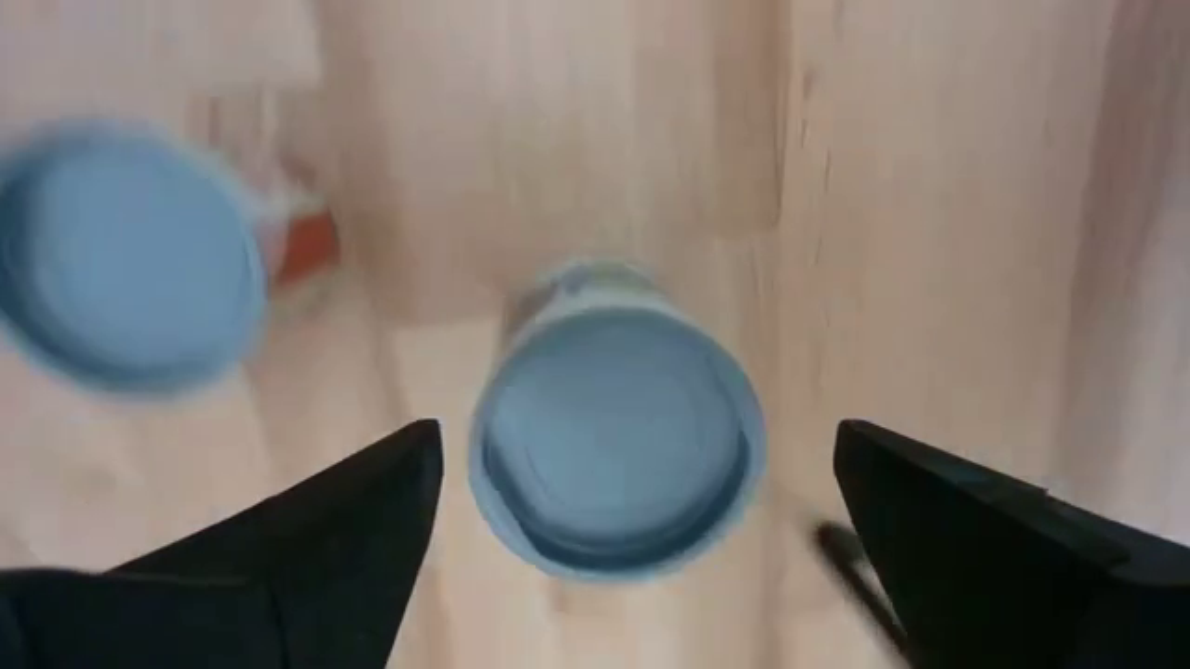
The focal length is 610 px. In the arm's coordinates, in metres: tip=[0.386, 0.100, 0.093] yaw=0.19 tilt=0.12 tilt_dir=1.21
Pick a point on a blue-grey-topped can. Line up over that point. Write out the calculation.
Blue-grey-topped can: at (618, 463)
Going straight down, the gripper lands at: (634, 398)
Offset right in the picture ≈ -0.003 m
Offset up in the picture ≈ -0.017 m
Picture right, in the arm's axes = (cos(yaw), sin(yaw)) = (cos(0.19), sin(0.19)) = (0.982, 0.189)
Picture up, in the arm's axes = (-sin(yaw), cos(yaw)) = (-0.189, 0.982)
Move = offset right × picture right + offset up × picture up = -0.003 × (0.982, 0.189) + (-0.017) × (-0.189, 0.982) = (0.000, -0.017) m
Goal = tip + move = (0.386, 0.100) + (0.000, -0.017) = (0.386, 0.083) m
Distance to move = √(0.000² + (-0.017)²) = 0.017 m
Lined up to begin with (within 0.02 m)? 0.017 < 0.02, so yes
